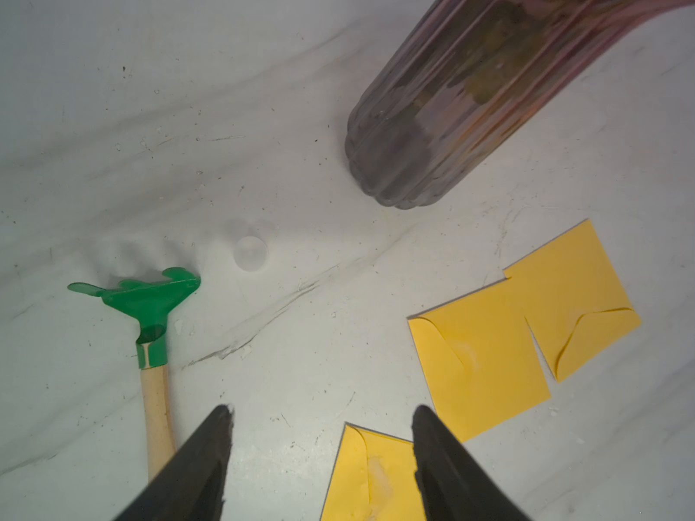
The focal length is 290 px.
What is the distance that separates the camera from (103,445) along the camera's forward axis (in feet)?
0.674

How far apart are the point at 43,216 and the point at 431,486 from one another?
0.975 feet

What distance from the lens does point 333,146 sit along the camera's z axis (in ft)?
0.844

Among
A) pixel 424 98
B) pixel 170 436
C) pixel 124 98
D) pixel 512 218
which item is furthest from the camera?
pixel 512 218

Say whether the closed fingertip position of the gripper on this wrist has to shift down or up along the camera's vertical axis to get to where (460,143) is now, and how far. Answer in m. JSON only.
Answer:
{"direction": "up", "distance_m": 0.109}

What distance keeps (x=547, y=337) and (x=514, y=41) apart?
0.256 meters

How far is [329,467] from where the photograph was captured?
24.0 centimetres

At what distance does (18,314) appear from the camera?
0.198m

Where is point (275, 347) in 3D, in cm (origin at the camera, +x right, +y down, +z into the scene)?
(-6.0, 6.6, 23.6)

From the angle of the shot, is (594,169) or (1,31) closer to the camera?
(1,31)

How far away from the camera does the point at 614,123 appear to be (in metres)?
0.324

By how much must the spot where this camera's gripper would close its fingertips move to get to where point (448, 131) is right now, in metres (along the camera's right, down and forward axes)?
(0.060, -0.113, 0.062)

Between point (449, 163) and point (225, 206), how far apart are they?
17.1cm

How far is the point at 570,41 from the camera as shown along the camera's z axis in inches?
4.52

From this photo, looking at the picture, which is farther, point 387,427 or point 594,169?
point 594,169

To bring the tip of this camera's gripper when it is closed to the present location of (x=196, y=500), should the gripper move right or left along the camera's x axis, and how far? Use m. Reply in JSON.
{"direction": "left", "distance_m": 0.030}

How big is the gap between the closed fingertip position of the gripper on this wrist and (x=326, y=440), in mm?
170

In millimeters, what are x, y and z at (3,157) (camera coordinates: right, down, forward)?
(-263, -73, 202)

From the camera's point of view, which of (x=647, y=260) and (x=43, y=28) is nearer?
(x=43, y=28)

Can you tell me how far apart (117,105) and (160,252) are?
0.118 meters

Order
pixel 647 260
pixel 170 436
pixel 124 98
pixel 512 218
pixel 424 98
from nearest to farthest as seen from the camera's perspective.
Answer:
pixel 424 98, pixel 170 436, pixel 124 98, pixel 512 218, pixel 647 260

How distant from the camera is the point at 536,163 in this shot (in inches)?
11.83

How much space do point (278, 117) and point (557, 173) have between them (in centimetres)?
27.4

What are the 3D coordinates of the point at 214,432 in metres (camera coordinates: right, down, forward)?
(-0.037, 0.045, 0.079)

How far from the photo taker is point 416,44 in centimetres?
15.5

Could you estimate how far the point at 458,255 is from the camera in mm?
276

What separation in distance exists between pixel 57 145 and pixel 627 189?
52.5cm
